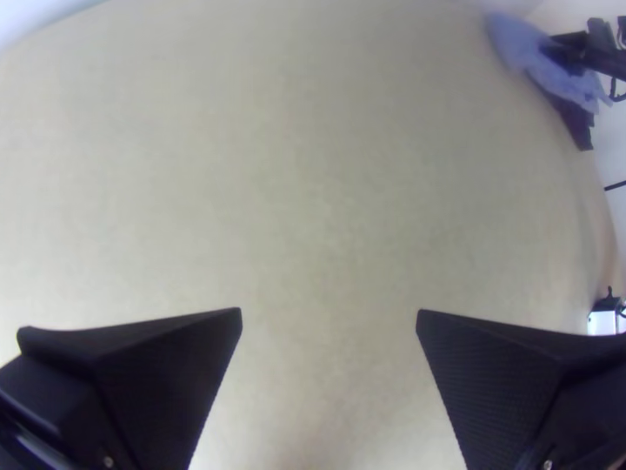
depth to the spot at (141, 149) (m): 0.22
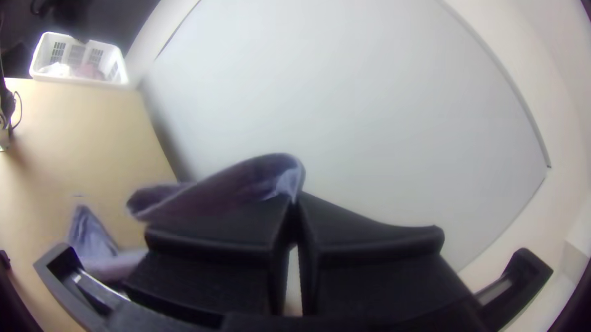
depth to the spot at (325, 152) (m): 0.71
